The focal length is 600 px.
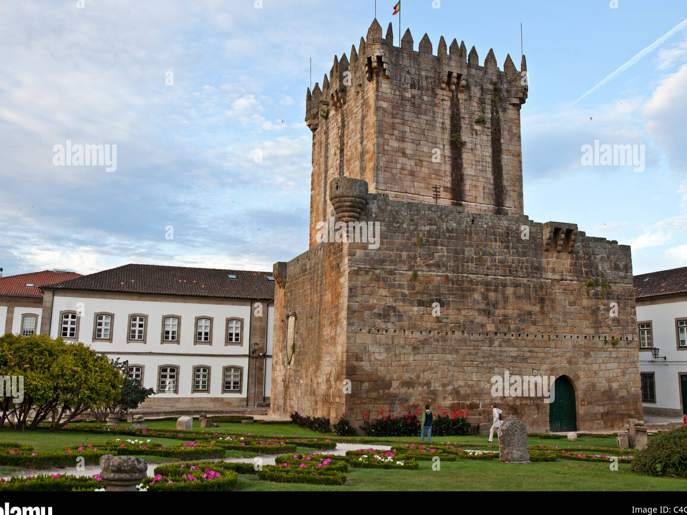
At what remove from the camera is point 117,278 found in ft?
127

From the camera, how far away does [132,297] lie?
124ft

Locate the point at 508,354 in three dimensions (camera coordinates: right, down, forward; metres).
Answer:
(5.84, 3.42, 21.22)

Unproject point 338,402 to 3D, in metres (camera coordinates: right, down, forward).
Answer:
(-0.15, 4.75, 19.70)

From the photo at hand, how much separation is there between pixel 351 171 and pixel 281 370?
32.4ft

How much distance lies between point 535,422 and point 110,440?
1433 cm

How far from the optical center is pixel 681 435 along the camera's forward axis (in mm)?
11123

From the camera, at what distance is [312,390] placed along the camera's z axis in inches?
893

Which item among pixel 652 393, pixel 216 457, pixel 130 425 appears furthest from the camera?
pixel 652 393

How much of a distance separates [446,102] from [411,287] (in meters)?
8.42

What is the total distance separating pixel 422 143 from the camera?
2350cm

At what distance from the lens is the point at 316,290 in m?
23.2

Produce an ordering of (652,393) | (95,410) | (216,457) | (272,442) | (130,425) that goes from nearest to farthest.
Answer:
(216,457)
(272,442)
(130,425)
(95,410)
(652,393)

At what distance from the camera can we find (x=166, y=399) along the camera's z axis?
37099 mm

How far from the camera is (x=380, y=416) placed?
19.4 m

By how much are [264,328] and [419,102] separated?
21.4 meters

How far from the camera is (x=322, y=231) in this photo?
2695cm

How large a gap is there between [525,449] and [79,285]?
31639 millimetres

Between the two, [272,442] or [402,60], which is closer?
[272,442]

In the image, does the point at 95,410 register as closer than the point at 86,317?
Yes

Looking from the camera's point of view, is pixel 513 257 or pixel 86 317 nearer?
pixel 513 257

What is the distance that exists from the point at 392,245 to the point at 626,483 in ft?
39.2

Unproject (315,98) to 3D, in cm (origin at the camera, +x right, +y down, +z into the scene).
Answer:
(-137, -768, 2896)
